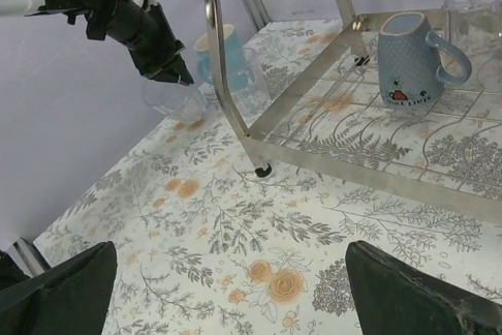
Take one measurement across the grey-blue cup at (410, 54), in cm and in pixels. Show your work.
Actual size ≈ 10.1 cm
Endpoints: (389, 17), (436, 98)
Apparent size = sqrt((436 - 389)^2 + (98 - 17)^2) = 94 px
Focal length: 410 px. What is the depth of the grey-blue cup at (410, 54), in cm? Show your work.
Distance = focal length * actual size / apparent size = 410 * 10.1 / 94 = 44.1 cm
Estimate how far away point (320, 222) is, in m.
0.469
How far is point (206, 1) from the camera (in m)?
0.453
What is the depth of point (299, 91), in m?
0.567
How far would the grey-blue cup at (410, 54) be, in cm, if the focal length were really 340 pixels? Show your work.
Distance = focal length * actual size / apparent size = 340 * 10.1 / 94 = 36.5 cm
